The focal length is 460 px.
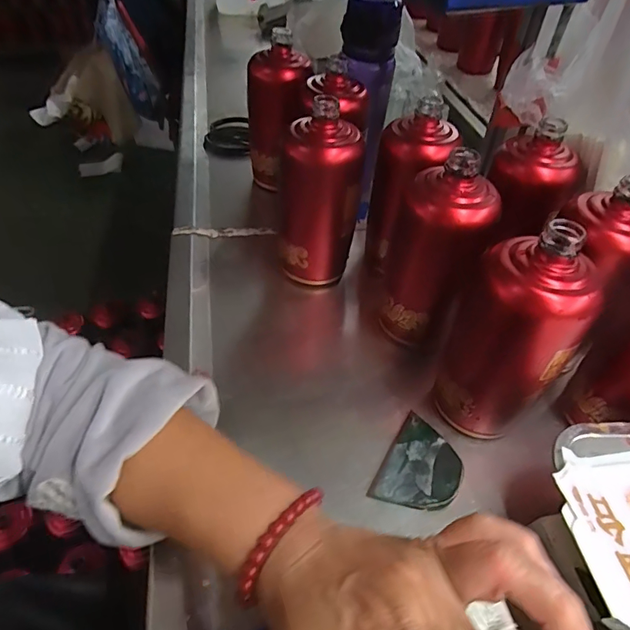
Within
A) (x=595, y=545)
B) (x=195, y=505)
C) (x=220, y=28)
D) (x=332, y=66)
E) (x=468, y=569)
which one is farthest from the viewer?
(x=220, y=28)

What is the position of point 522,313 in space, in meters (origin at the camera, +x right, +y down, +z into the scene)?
(0.142, -0.001, 0.313)

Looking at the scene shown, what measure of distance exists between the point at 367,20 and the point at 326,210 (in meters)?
0.258

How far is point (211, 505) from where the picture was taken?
0.793 feet

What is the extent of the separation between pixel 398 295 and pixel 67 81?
117.9 cm

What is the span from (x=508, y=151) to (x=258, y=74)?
0.312m

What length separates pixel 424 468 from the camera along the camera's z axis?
14.37 inches

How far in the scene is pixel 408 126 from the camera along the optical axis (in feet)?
1.489

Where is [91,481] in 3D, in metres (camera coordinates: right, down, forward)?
(-0.117, 0.088, 0.244)

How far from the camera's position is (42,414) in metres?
0.265

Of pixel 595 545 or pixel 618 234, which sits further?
pixel 618 234

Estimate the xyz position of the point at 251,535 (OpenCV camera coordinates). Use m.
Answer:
(-0.032, 0.112, 0.235)

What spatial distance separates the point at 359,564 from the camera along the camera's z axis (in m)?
0.201

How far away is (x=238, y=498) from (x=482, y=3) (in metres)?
0.415

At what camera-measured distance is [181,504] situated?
0.245 meters

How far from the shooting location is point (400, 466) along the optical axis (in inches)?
14.44

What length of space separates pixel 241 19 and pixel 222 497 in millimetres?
1323

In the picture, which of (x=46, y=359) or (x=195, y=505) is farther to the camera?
(x=46, y=359)

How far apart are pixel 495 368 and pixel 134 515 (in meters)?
0.272

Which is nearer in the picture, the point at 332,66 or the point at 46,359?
the point at 46,359

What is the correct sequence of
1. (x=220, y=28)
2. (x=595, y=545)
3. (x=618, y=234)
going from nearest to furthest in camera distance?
(x=595, y=545)
(x=618, y=234)
(x=220, y=28)

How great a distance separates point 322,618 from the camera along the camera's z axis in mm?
185

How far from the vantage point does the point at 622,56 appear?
38.1 centimetres
